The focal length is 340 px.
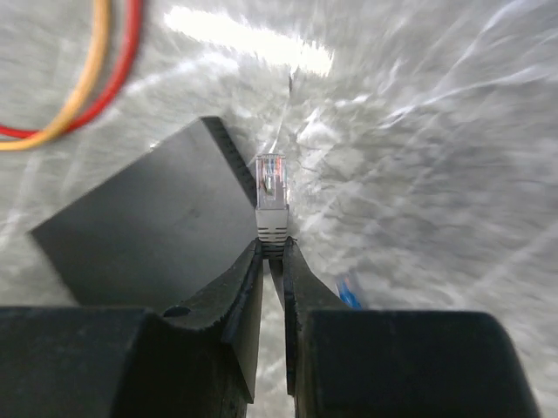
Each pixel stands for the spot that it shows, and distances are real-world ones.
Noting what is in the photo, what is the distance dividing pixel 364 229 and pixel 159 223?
12.7 cm

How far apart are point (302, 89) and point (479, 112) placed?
0.098m

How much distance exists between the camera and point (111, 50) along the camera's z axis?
21.4 cm

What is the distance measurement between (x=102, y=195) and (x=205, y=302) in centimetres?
16.9

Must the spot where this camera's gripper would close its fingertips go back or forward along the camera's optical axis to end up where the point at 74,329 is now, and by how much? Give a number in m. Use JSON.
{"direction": "back", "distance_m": 0.116}

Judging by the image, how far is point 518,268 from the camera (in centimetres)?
20.3

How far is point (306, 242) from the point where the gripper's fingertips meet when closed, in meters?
0.078

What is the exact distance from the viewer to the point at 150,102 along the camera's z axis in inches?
8.61

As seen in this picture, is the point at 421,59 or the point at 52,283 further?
the point at 52,283

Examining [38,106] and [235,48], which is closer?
[235,48]

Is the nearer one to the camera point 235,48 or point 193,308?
point 193,308

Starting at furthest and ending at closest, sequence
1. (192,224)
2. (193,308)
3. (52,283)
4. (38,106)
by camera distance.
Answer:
(52,283), (38,106), (192,224), (193,308)

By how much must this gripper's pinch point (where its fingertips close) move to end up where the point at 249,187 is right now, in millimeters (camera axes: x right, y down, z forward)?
(-15, -30, 50)

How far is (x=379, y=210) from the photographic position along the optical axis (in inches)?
8.24

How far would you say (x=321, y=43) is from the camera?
190mm

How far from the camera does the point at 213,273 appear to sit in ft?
0.705

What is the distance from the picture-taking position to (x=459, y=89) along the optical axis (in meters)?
0.182

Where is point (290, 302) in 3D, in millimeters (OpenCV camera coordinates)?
(1, 23, 83)

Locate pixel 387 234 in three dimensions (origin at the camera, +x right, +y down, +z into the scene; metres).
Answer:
(0.063, 0.017, 0.212)

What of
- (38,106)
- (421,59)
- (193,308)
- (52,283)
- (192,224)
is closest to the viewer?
(193,308)

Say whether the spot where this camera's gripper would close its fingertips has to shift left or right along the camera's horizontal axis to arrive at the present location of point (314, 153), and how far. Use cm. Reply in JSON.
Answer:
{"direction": "right", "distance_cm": 2.3}

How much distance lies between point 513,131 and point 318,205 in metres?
0.114

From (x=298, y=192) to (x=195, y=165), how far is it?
6.4 centimetres

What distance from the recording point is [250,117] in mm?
209

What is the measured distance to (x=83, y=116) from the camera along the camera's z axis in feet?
0.741

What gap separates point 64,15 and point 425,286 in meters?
0.285

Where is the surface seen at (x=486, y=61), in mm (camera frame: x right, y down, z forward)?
(105, -76, 176)
